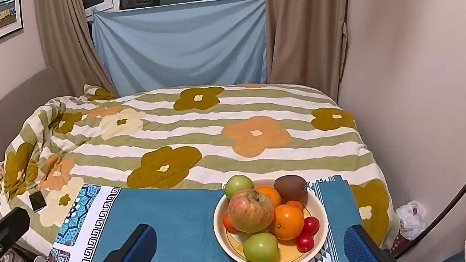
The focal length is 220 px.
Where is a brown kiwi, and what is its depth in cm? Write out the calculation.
Pixel: (291, 187)
Edges: (275, 188), (306, 187)
Apparent size = √((306 − 275)² + (188 − 187)²) = 31 px
True size ≈ 5.8 cm
Distance from the camera = focal length × true size ÷ apparent size = 220 × 5.8 ÷ 31 = 41.2 cm
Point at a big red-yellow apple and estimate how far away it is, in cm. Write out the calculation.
Pixel: (251, 215)
Edges: (229, 201), (271, 222)
Apparent size = √((271 − 229)² + (222 − 201)²) = 47 px
True size ≈ 7.2 cm
Distance from the camera = focal length × true size ÷ apparent size = 220 × 7.2 ÷ 47 = 33.7 cm
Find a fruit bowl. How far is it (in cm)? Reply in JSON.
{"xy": [315, 207], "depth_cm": 40.6}
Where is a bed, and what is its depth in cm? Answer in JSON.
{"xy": [194, 134], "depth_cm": 94.8}
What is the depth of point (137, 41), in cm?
129.1
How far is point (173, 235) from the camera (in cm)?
38.8
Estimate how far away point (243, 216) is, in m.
0.321
